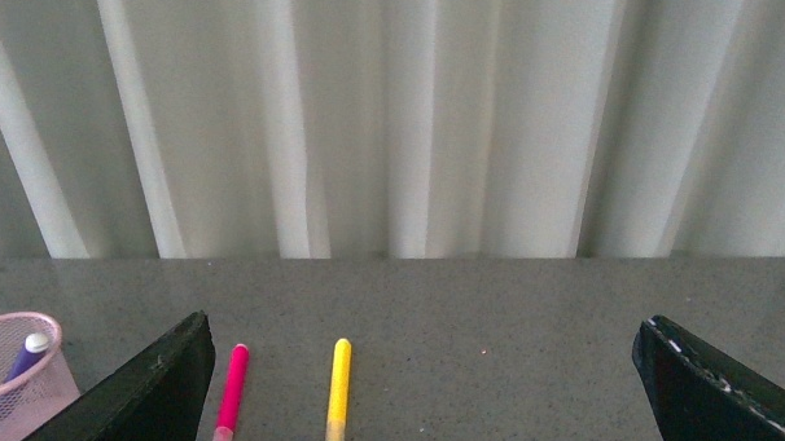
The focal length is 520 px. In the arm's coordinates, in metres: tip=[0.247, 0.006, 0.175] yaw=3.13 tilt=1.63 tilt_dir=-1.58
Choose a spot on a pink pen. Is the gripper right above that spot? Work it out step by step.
Pink pen: pixel (227, 415)
Spot straight below the gripper: below the picture
Offset right in the picture ≈ -0.139 m
Offset up in the picture ≈ 0.222 m
Picture right, in the arm's axes = (cos(yaw), sin(yaw)) = (cos(3.13), sin(3.13)) = (-1.000, 0.012)
Picture up, in the arm's axes = (-sin(yaw), cos(yaw)) = (-0.012, -1.000)
Move = offset right * picture right + offset up * picture up = -0.139 * (-1.000, 0.012) + 0.222 * (-0.012, -1.000) = (0.136, -0.224) m
New position = tip + move = (0.247, 0.006) + (0.136, -0.224) = (0.383, -0.218) m
Length of the move = sqrt(0.136^2 + (-0.224)^2) = 0.262 m
Lined up (within 0.02 m)? 0.262 >= 0.02, so no
